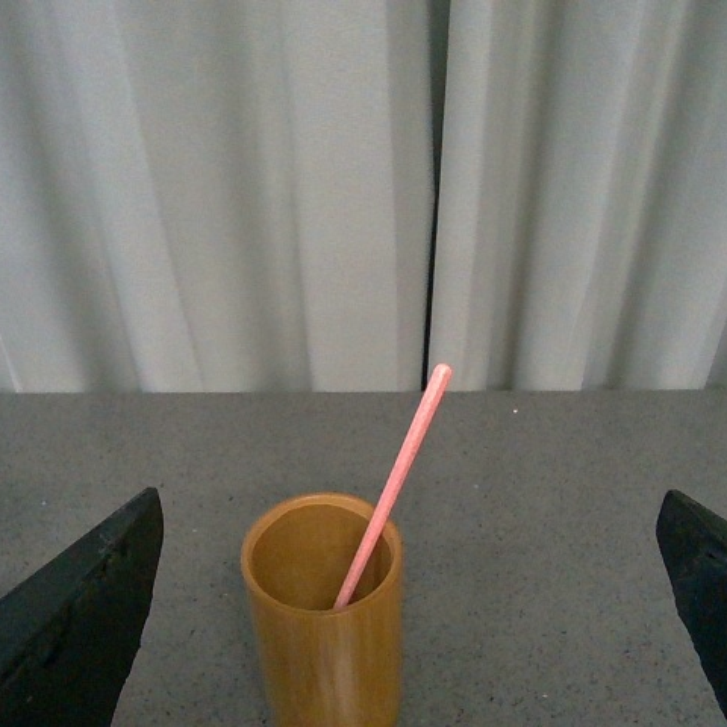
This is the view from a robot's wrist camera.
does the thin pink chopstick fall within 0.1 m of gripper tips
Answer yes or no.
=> No
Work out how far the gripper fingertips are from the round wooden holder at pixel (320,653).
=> The fingertips are 0.215 m from the round wooden holder.
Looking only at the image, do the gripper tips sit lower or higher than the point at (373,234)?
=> In the image, the gripper tips appear lower than the point at (373,234).
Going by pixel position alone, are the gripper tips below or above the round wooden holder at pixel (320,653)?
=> In the photo, the gripper tips are above the round wooden holder at pixel (320,653).
